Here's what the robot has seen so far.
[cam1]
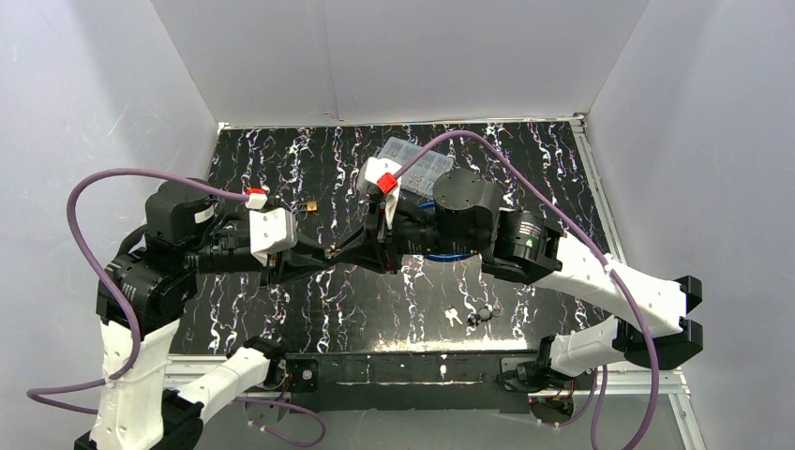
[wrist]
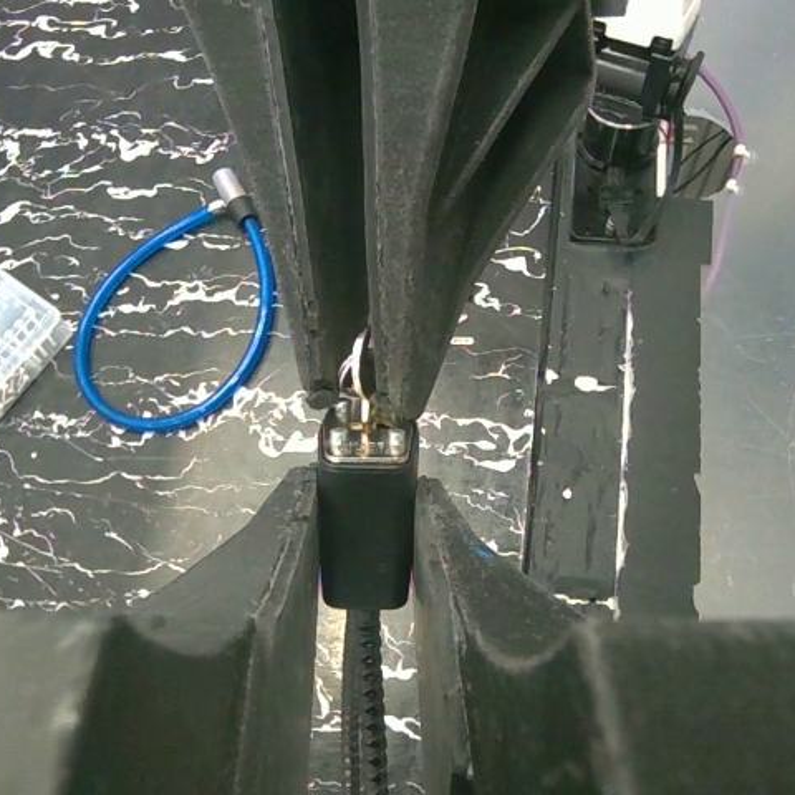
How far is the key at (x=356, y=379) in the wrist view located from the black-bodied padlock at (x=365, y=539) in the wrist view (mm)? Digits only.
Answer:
29
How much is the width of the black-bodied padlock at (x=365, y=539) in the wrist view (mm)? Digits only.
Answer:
17
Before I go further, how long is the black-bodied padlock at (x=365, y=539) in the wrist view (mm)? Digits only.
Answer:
35
